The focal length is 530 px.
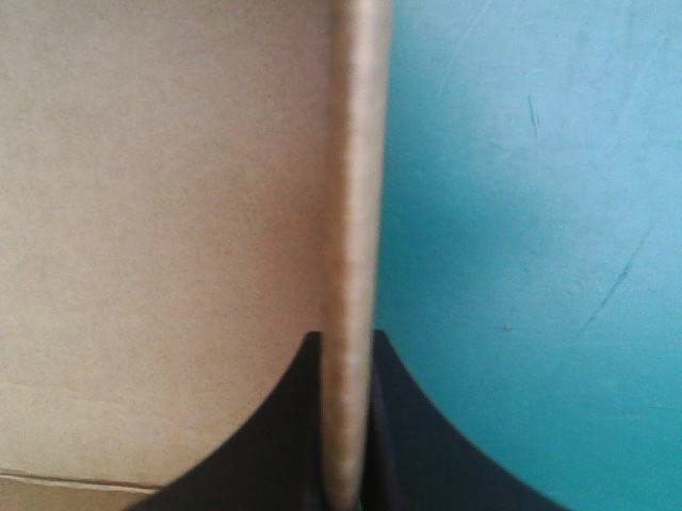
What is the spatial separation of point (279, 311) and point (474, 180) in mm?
69

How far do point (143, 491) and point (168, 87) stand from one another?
13.3 centimetres

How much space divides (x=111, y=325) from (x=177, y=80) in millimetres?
78

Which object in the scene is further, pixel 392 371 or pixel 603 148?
pixel 603 148

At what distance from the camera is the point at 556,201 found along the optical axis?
0.481 ft

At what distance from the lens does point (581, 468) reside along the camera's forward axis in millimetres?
171

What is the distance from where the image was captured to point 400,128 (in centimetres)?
14.5

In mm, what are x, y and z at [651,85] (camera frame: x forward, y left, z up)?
(135, -79, 37)

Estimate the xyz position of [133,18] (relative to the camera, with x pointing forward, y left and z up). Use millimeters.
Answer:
(137, 53, 55)

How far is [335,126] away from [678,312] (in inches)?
4.40

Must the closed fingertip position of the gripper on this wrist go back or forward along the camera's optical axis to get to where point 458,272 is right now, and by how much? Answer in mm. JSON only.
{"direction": "forward", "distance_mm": 33}

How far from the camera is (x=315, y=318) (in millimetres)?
160

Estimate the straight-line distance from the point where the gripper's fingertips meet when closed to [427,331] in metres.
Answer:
0.048

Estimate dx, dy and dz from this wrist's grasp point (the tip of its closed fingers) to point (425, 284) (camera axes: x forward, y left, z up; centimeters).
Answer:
(3.6, -2.4, 1.6)

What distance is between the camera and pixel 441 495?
62 millimetres

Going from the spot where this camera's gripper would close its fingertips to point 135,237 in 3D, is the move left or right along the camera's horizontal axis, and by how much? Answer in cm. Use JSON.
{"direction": "left", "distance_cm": 6.2}

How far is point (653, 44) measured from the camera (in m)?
0.132

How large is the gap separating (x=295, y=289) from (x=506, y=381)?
0.072 m

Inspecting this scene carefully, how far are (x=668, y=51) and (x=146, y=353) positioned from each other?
16.9 centimetres

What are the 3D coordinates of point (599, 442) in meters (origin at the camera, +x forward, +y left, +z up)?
(0.168, -0.082, -0.067)

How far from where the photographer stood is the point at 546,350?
0.160m

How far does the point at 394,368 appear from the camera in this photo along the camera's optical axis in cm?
9.9

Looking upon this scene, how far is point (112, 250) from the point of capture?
0.158 meters

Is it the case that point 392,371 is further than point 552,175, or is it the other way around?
point 552,175

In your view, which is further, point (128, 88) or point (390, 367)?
point (128, 88)
